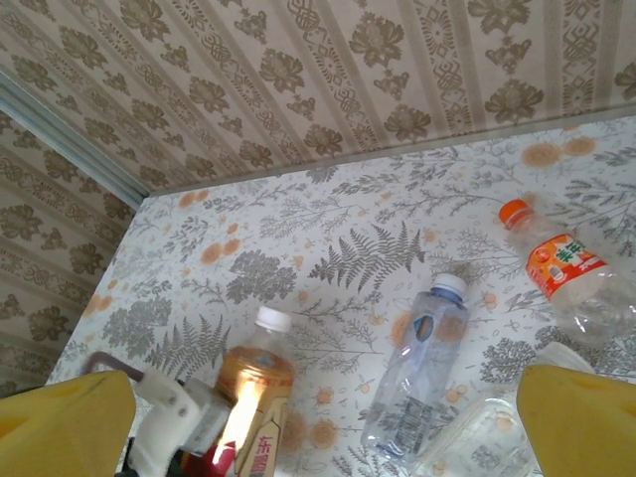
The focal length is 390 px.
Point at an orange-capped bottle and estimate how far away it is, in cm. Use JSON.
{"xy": [561, 262], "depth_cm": 33.4}
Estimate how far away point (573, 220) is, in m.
0.41
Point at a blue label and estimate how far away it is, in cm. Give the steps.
Pixel: (422, 329)
Edges: (423, 315), (423, 341)
Apparent span = 341 - 315 = 26 px
True span ~ 2.5 cm
Distance from the camera = focal length * true span / apparent span = 390 * 2.5 / 26 = 37.5 cm
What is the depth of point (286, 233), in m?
0.59
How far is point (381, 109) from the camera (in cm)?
56.1
